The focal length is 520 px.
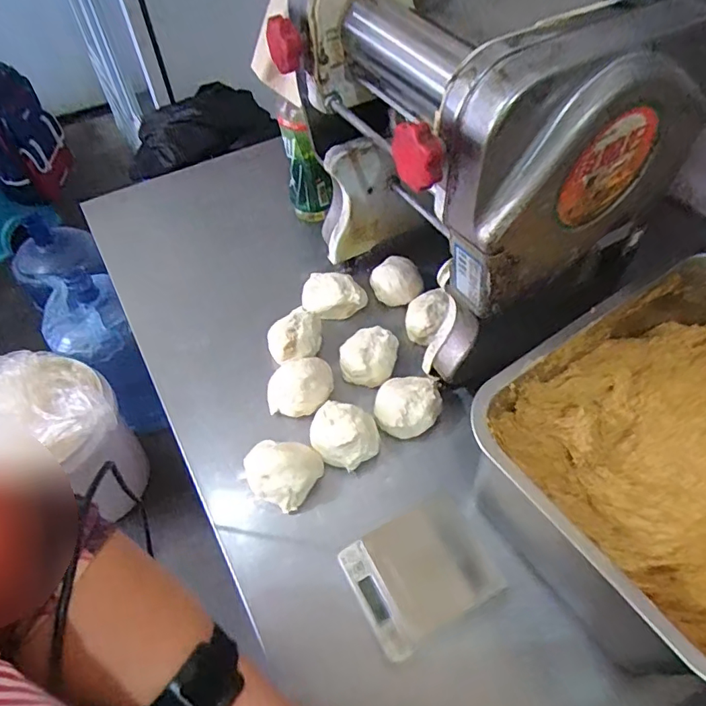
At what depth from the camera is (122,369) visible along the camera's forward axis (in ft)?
4.098

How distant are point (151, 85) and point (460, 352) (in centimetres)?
126.4

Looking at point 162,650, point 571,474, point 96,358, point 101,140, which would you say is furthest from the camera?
point 101,140

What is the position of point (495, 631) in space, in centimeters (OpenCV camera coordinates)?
(12.4, 24.3, 45.1)

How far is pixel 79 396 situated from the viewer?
1.028m

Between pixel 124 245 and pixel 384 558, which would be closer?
pixel 384 558

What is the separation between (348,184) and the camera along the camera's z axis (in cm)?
62.3

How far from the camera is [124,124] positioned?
74.51 inches

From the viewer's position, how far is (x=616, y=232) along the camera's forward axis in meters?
0.518

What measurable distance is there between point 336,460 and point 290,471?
0.172ft

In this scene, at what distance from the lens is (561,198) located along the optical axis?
38.4 centimetres

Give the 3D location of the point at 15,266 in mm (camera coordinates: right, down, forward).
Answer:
(-882, -226, 1351)

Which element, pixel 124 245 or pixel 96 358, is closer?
pixel 124 245

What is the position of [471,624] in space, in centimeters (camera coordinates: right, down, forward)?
(10.4, 23.8, 45.3)

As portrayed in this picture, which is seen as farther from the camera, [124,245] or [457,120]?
[124,245]

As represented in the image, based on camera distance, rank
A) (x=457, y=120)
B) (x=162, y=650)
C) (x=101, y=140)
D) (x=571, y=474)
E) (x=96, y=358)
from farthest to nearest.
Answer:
(x=101, y=140) > (x=96, y=358) > (x=571, y=474) > (x=457, y=120) > (x=162, y=650)

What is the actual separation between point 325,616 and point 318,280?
1.301ft

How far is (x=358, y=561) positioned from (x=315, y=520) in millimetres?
61

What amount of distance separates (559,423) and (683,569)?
0.152 metres

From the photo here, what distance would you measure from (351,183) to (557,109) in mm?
318

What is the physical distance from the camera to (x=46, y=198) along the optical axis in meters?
1.714

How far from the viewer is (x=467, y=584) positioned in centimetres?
46.7

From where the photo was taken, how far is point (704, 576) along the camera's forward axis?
424 millimetres
